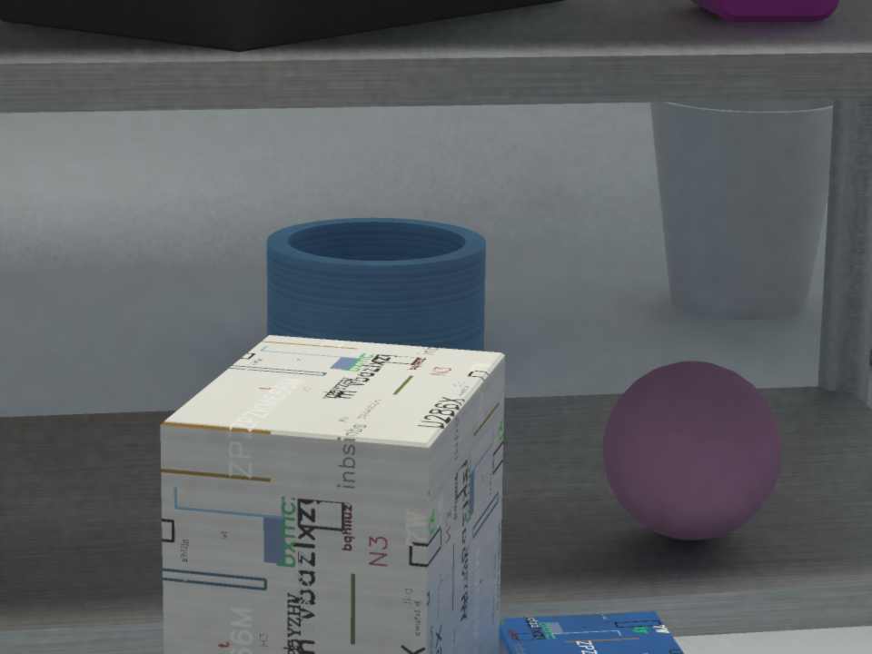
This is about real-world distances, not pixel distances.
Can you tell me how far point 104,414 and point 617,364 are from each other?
23.7cm

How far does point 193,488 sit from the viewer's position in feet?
1.796

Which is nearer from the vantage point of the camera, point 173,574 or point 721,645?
point 173,574

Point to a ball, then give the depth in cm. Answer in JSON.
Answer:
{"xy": [692, 450], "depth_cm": 74.9}

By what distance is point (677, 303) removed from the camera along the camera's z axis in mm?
1128

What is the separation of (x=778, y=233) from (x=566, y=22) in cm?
36.2

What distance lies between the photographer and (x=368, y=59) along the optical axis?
0.675m

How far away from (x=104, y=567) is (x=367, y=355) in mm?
183

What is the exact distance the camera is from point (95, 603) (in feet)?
2.360

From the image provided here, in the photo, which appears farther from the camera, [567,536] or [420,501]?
[567,536]

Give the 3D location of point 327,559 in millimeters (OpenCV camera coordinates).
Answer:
(-24, 52, 544)

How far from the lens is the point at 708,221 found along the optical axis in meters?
1.097

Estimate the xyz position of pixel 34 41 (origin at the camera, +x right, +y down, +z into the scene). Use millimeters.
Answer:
(-115, -82, 700)

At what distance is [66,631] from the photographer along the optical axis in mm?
701

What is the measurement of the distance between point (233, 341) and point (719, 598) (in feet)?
1.238

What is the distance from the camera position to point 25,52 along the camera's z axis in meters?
0.679

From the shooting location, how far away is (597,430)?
895 mm

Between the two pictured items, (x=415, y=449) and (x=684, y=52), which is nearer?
(x=415, y=449)
